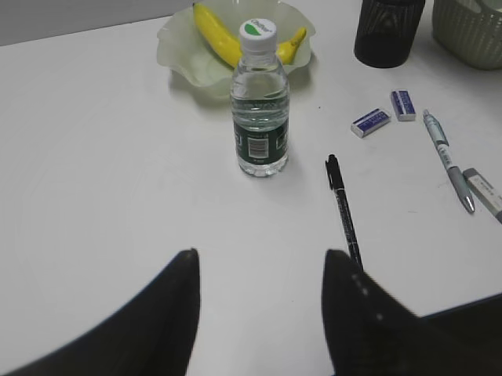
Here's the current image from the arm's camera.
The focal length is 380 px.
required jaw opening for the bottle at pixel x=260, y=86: 5.4 cm
